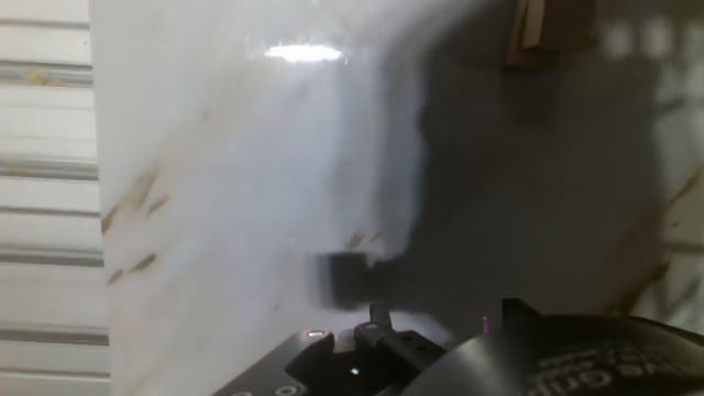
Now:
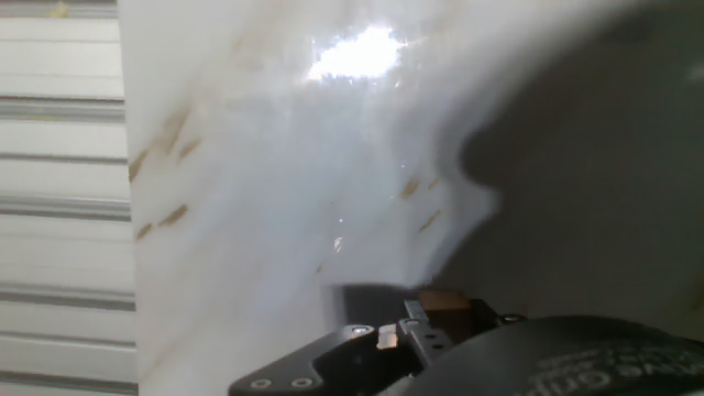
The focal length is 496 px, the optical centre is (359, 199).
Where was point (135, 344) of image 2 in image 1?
[110, 375]
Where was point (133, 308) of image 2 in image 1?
[107, 343]
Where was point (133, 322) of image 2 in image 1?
[107, 356]
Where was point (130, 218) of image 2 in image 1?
[103, 264]
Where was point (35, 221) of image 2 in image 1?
[13, 266]
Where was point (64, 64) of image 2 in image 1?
[39, 127]
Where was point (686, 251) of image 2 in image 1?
[580, 294]
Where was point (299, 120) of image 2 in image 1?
[258, 182]
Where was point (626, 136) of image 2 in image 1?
[533, 202]
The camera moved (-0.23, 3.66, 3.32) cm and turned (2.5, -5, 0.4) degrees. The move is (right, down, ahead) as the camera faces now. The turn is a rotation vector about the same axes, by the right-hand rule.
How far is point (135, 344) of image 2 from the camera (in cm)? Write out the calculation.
In image 1: (110, 375)
Lens distortion: small
Corrected for the turn = (110, 375) rotated by (-2.5, 5, -0.4) degrees = (160, 394)
Parallax in y = 394 - 344 = 50 px
Pixels from centre = 394 - 199 = 195 px
Depth = (focal length * move down - pixels from centre * move ahead) / parallax = (496 * 3.66 - 195 * 3.32) / 50 = (1815.36 - 647.4) / 50 = 1167.96 / 50 = 23.4 cm
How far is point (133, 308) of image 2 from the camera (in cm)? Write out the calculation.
In image 1: (107, 343)
Lens distortion: small
Corrected for the turn = (107, 343) rotated by (-2.5, 5, -0.4) degrees = (157, 362)
Parallax in y = 362 - 308 = 54 px
Pixels from centre = 362 - 199 = 163 px
Depth = (focal length * move down - pixels from centre * move ahead) / parallax = (496 * 3.66 - 163 * 3.32) / 54 = (1815.36 - 541.16) / 54 = 1274.2 / 54 = 23.6 cm
